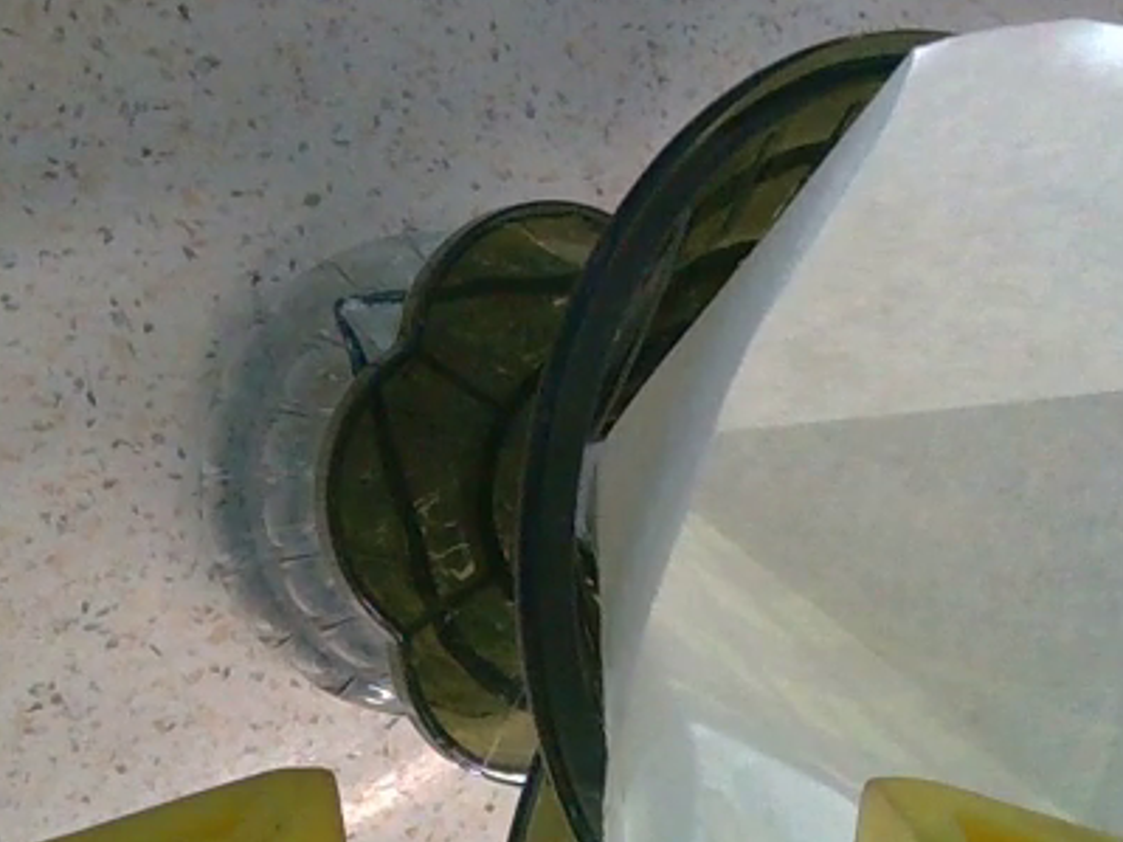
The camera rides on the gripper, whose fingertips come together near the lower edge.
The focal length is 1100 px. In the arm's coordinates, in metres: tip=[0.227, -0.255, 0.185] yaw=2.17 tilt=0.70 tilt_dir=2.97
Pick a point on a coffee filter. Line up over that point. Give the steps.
Coffee filter: pixel (1034, 463)
Where the gripper would land: (597, 831)
Error right in the image ≈ 0.052 m
Error up in the image ≈ 0.031 m
Image right, in the arm's axes = (cos(yaw), sin(yaw)) = (cos(2.17), sin(2.17)) = (-0.564, 0.826)
Image up, in the arm's axes = (-sin(yaw), cos(yaw)) = (-0.826, -0.564)
Move = error right × image right + error up × image up = 0.052 × (-0.564, 0.826) + 0.031 × (-0.826, -0.564) = (-0.055, 0.025) m
Goal = tip + move = (0.227, -0.255) + (-0.055, 0.025) = (0.172, -0.230) m
Distance to move = √((-0.055)² + 0.025²) = 0.060 m
Already lined up (within 0.02 m)? 0.060 ≥ 0.02, so no
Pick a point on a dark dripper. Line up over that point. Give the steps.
Dark dripper: pixel (437, 494)
Where the gripper would land: (597, 831)
Error right in the image ≈ 0.015 m, ignoring height (the point only appears left of the landing spot because of the viewpoint)
Error up in the image ≈ 0.025 m
Image right, in the arm's axes = (cos(yaw), sin(yaw)) = (cos(2.17), sin(2.17)) = (-0.564, 0.826)
Image up, in the arm's axes = (-sin(yaw), cos(yaw)) = (-0.826, -0.564)
Move = error right × image right + error up × image up = 0.015 × (-0.564, 0.826) + 0.025 × (-0.826, -0.564) = (-0.029, -0.002) m
Goal = tip + move = (0.227, -0.255) + (-0.029, -0.002) = (0.198, -0.257) m
Distance to move = √((-0.029)² + (-0.002)²) = 0.029 m
Already lined up (within 0.02 m)? 0.029 ≥ 0.02, so no
